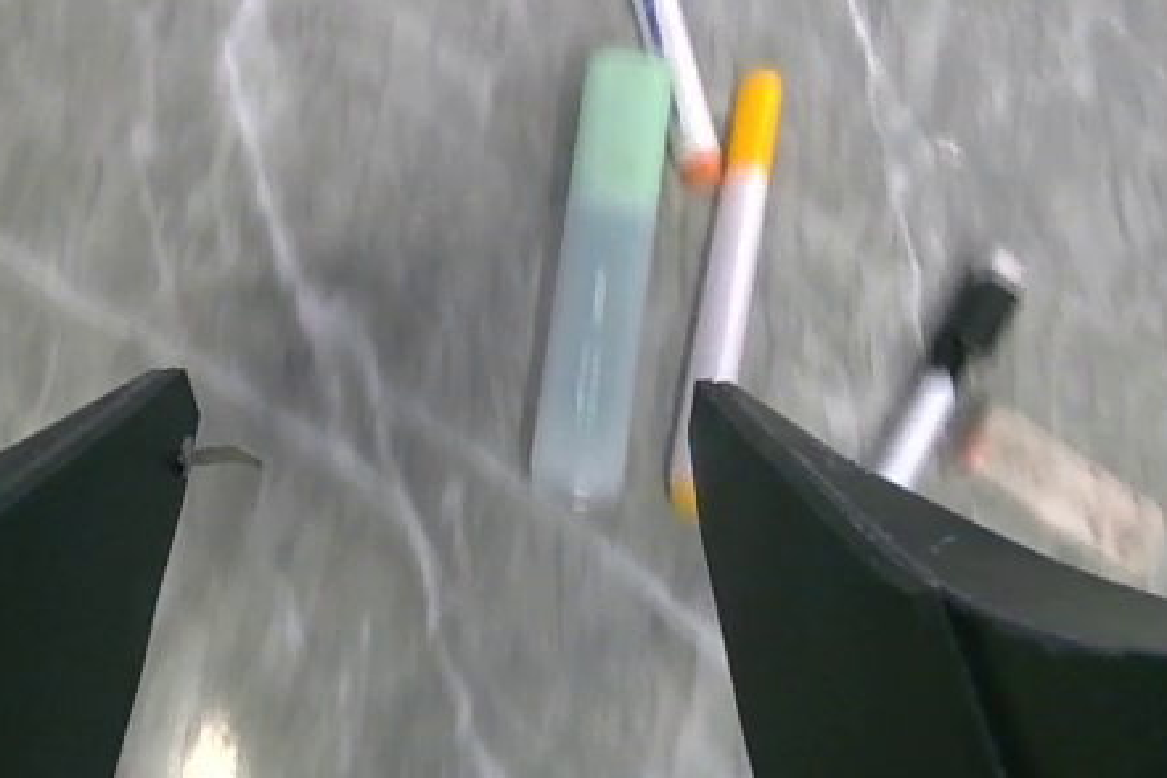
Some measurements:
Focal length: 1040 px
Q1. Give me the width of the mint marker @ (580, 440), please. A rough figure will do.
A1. I'd estimate 2 cm.

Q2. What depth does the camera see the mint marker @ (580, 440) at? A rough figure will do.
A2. 25 cm, roughly.

